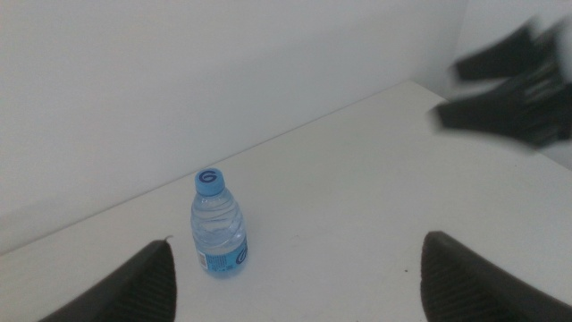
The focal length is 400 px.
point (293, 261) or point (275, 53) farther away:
point (275, 53)
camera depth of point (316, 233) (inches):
23.1
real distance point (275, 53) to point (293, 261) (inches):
12.8
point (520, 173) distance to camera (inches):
26.0
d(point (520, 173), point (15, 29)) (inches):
28.5
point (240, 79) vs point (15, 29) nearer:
point (15, 29)
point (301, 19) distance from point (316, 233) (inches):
13.1
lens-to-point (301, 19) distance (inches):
25.1
